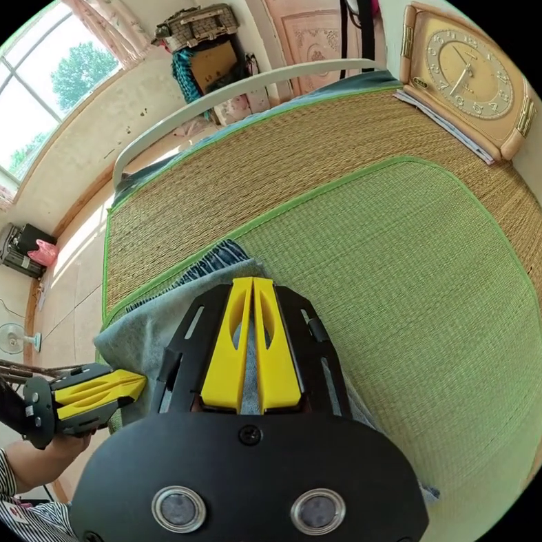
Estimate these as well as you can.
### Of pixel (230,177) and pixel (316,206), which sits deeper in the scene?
That's pixel (230,177).

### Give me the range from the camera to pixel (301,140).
Looks like 36.6 centimeters.

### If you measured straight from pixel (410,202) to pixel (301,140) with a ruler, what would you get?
Best guess: 25.4 centimeters.

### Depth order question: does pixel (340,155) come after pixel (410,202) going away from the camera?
Yes

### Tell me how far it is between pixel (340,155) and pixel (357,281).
The distance is about 25.1 centimeters.

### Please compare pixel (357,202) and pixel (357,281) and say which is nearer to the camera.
Pixel (357,281), by the look of it.

